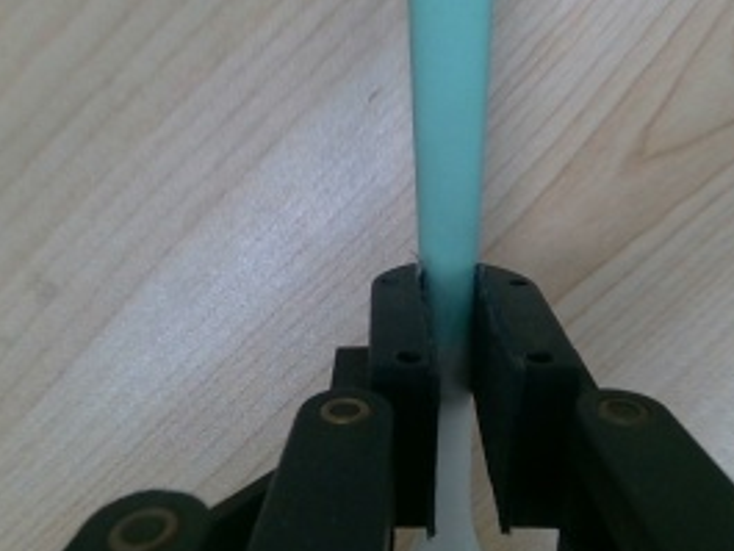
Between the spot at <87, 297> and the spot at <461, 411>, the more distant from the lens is the spot at <87, 297>.
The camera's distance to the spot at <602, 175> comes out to 125 millimeters.
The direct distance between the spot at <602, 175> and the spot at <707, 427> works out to 58 millimeters.
